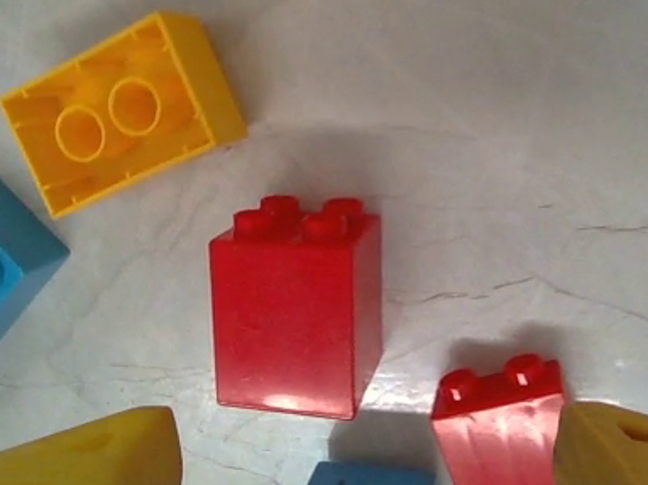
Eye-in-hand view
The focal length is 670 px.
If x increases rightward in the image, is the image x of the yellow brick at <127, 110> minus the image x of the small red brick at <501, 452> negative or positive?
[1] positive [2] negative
2
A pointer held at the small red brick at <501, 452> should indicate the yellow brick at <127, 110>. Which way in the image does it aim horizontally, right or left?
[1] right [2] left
2
